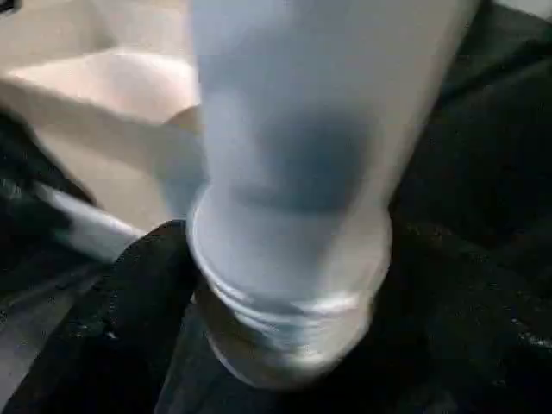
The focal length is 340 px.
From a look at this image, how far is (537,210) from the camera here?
226mm

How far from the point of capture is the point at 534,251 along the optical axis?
0.660ft

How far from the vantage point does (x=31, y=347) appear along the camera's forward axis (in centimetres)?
14.3

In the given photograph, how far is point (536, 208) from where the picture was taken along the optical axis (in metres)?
0.227

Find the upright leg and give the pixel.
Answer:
(293, 173)

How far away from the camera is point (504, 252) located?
0.199 metres
